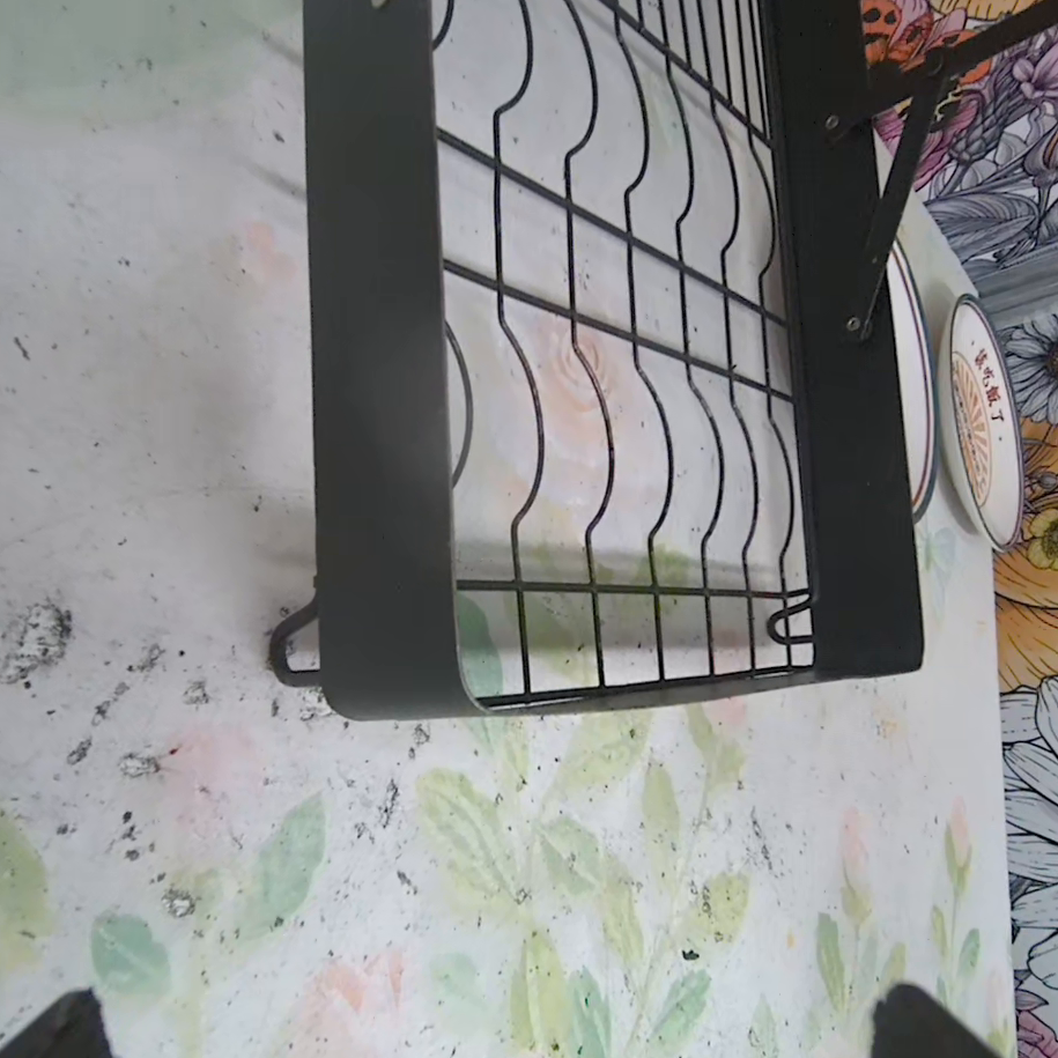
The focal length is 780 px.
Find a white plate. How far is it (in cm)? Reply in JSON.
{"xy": [982, 414], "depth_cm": 68.7}
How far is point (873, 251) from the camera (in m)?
0.359
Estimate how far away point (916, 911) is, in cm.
49.5
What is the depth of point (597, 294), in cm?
28.4
